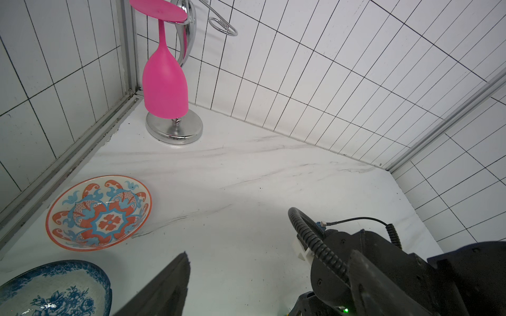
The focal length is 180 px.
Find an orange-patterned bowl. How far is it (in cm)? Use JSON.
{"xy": [101, 211], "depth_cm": 30.7}
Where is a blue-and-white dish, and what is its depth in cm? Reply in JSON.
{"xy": [66, 287], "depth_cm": 23.3}
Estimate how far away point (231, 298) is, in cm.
30.8
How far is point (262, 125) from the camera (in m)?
0.697
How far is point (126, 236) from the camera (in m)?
0.266
